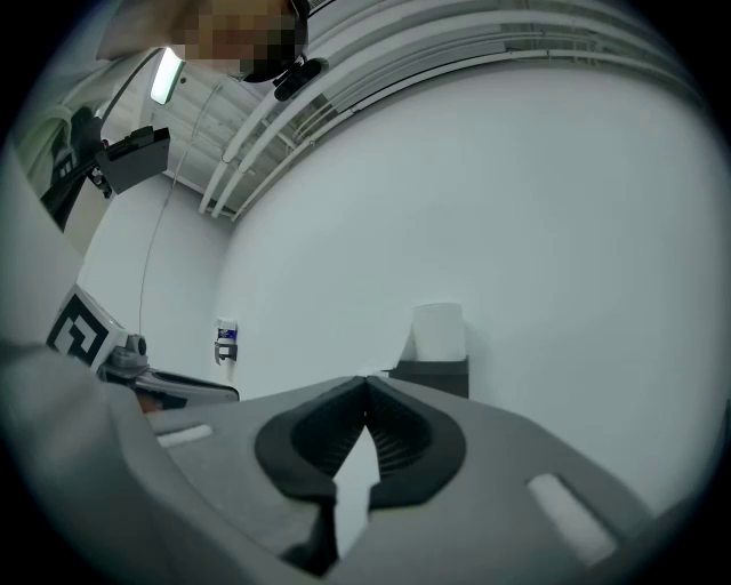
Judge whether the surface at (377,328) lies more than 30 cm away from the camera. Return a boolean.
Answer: True
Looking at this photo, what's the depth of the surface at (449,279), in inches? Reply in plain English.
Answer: The depth of the surface at (449,279) is 14.1 in.
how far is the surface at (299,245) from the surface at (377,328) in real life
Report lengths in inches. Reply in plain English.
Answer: Between the surface at (377,328) and the surface at (299,245), the distance is 21.7 in.
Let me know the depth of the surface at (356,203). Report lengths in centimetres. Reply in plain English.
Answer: The surface at (356,203) sits 61.2 cm from the camera.
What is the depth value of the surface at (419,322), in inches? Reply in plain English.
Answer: Along the camera's viewing axis, the surface at (419,322) is 11.8 in out.
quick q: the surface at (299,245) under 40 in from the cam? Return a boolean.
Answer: True
